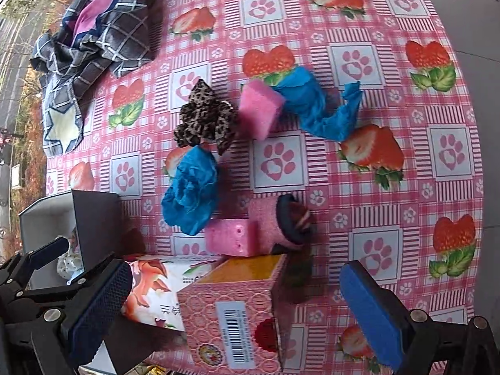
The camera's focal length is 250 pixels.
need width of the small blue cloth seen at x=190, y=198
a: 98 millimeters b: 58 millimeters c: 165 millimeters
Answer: b
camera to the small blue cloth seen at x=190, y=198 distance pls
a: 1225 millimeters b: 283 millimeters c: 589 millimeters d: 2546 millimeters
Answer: b
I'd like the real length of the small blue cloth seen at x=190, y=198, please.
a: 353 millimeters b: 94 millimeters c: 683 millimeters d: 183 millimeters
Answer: b
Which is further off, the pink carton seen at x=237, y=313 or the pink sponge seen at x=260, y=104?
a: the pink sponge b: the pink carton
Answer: a
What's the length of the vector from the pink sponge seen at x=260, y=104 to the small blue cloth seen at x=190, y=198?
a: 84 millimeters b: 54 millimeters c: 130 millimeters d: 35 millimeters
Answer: c
